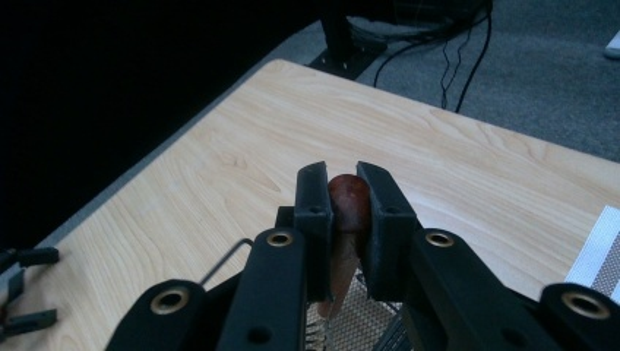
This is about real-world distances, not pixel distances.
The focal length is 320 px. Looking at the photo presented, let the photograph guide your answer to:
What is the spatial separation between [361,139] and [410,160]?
0.219 ft

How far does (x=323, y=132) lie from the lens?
419 millimetres

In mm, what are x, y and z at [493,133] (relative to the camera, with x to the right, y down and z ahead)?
(196, -44, 336)

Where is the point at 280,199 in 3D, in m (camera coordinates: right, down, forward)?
(-0.034, 0.029, 0.374)

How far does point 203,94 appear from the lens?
1.323 m

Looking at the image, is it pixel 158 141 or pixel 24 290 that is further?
pixel 158 141

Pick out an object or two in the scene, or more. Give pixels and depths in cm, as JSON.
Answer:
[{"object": "utensil", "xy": [348, 201], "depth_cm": 8.9}]

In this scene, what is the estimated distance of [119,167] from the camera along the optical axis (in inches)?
47.96

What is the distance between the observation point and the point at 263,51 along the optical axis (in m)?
1.441

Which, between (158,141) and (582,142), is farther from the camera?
(158,141)

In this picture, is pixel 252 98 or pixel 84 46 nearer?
pixel 252 98

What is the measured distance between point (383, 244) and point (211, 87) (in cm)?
137.8

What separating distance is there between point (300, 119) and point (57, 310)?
1.265ft

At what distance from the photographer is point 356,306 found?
27.5cm

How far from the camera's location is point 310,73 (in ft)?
1.667

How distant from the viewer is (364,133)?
15.54 inches

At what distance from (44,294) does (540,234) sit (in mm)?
560

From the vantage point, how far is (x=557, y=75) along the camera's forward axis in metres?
1.088
